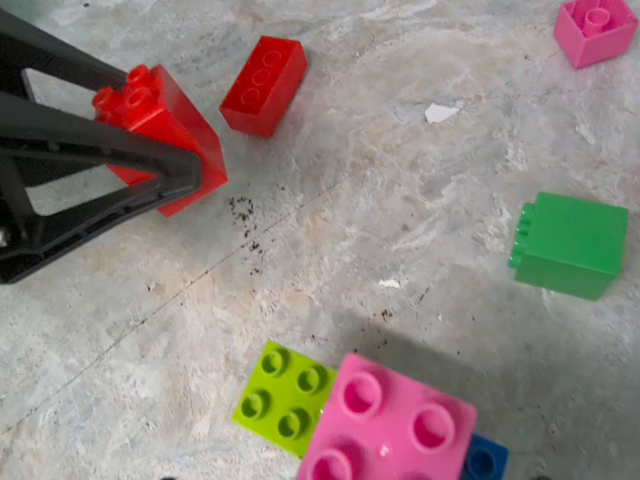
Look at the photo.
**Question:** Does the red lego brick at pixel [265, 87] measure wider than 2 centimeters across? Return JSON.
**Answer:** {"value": true}

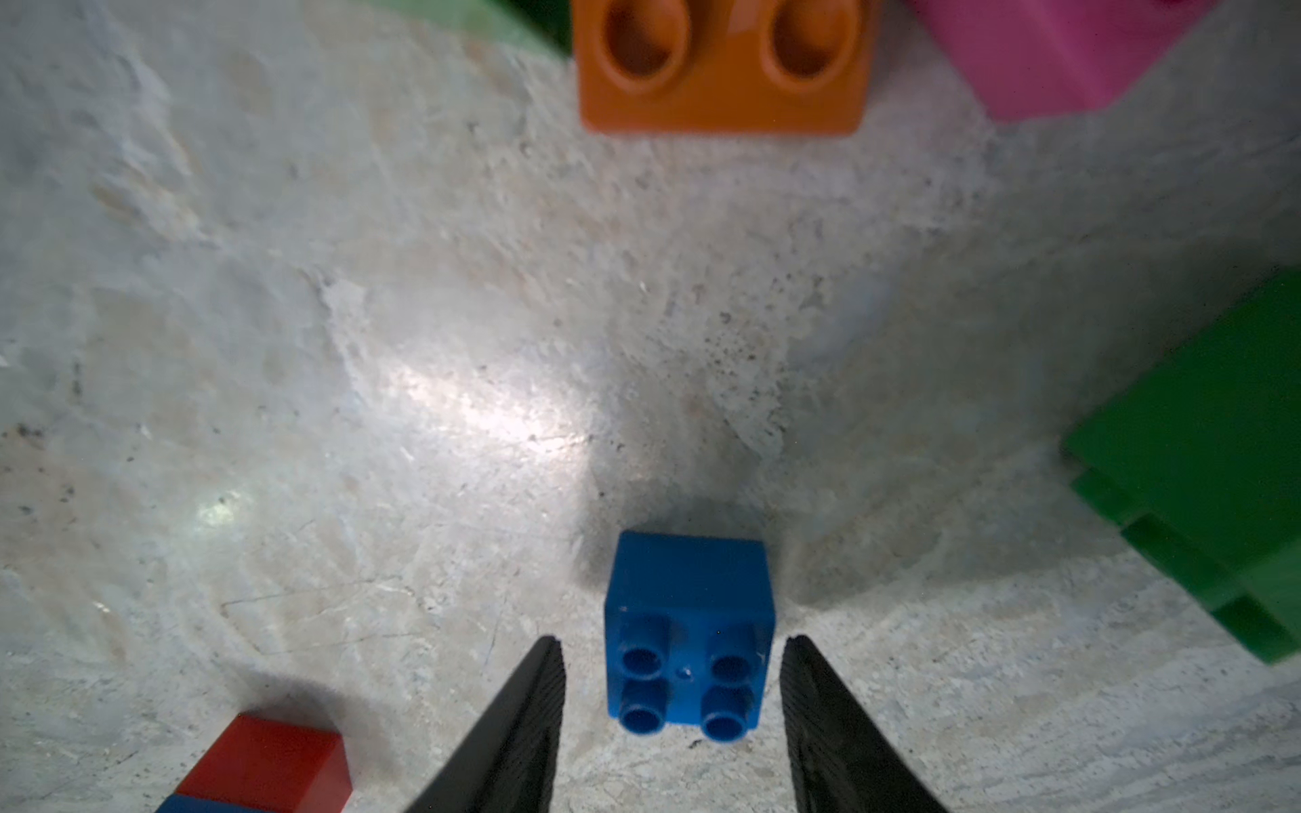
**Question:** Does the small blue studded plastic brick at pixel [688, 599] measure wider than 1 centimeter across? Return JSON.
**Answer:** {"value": true}

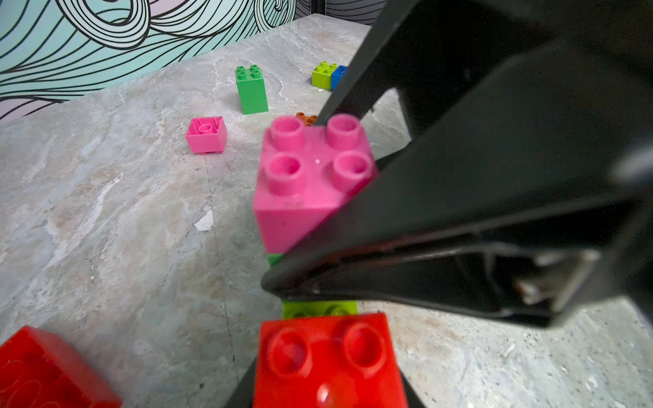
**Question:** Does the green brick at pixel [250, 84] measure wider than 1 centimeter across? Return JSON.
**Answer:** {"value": true}

